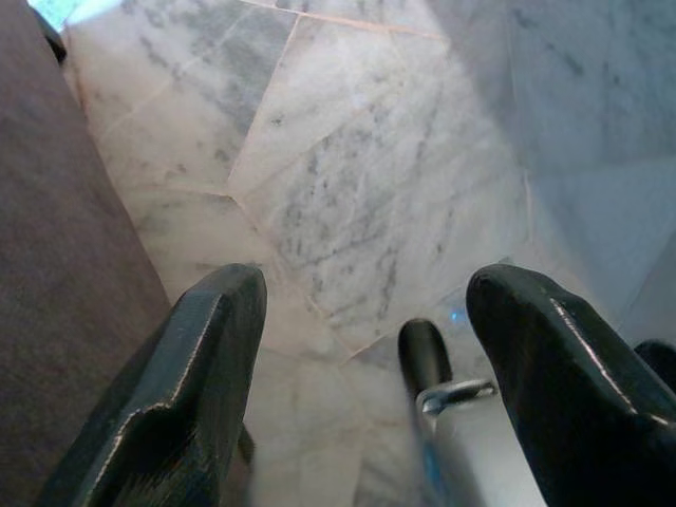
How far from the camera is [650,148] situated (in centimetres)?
62.3

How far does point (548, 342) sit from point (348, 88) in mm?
679

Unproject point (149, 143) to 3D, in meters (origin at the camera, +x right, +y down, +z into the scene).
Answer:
(-0.332, -0.193, 0.733)

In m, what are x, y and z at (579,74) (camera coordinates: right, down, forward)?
(0.357, -0.273, 0.641)

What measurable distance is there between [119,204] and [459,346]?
55.1 centimetres

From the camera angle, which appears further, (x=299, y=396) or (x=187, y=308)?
(x=299, y=396)

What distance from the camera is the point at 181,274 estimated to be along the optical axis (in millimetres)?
719

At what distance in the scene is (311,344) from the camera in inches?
26.86

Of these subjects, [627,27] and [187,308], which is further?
[627,27]

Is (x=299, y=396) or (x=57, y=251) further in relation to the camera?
(x=299, y=396)

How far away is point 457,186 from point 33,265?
54.5 cm

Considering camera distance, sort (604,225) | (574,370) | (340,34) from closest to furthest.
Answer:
(574,370) → (604,225) → (340,34)

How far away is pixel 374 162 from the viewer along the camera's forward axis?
0.68 m

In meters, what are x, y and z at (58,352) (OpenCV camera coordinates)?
(-0.224, 0.077, 0.336)

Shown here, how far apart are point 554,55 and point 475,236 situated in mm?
300

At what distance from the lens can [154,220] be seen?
72.8 cm

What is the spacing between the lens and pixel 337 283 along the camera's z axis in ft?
2.23

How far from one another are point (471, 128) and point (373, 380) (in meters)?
0.42

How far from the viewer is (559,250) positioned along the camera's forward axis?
63.7cm

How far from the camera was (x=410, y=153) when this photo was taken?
672mm

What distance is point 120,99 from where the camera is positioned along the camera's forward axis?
2.445 ft

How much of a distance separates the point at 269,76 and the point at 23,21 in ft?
1.17

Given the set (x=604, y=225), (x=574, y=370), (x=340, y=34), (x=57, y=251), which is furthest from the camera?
(x=340, y=34)
